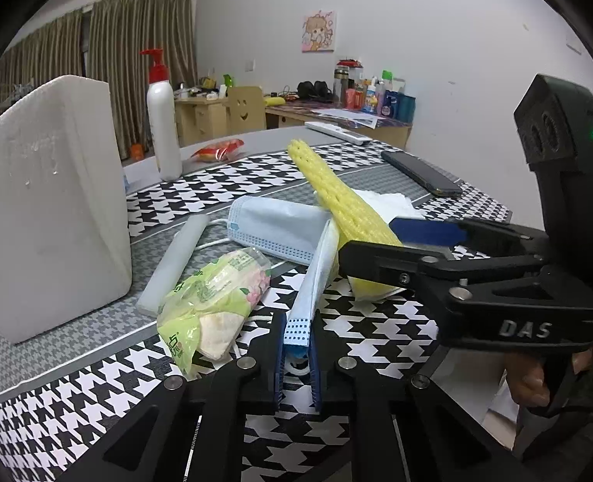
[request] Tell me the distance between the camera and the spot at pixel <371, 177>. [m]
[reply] around 0.332 metres
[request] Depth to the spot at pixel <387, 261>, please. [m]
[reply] around 0.102 metres
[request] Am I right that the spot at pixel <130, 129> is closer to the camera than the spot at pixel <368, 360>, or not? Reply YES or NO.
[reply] NO
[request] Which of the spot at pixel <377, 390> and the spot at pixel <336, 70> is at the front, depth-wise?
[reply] the spot at pixel <377, 390>
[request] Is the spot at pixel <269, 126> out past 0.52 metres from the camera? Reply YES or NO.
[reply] YES
